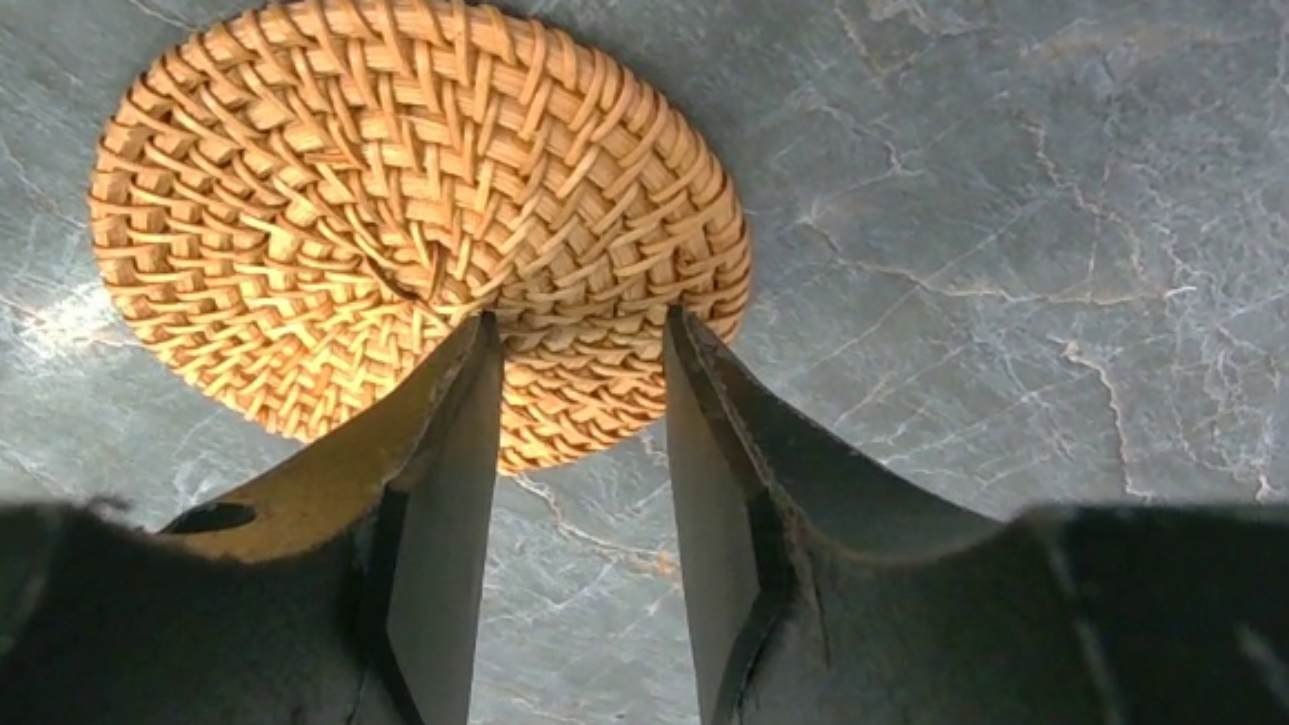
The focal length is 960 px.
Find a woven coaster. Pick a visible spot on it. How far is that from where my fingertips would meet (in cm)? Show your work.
Where the fingertips would meet: at (580, 334), depth: about 15.0 cm
Woven coaster: at (390, 165), depth: about 13.2 cm
Forward = object depth - fingertip depth = 13.2 - 15.0 = -1.8 cm
Right of the fingertips: about -2.6 cm
Down from the fingertips: about -2.5 cm
Straight-line distance = sqrt(forward^2 + right^2 + down^2) = sqrt((-1.8)^2 + (-2.6)^2 + (-2.5)^2) = 4.0 cm
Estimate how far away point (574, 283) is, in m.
0.144
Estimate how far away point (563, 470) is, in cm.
18.9
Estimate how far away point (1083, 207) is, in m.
0.143
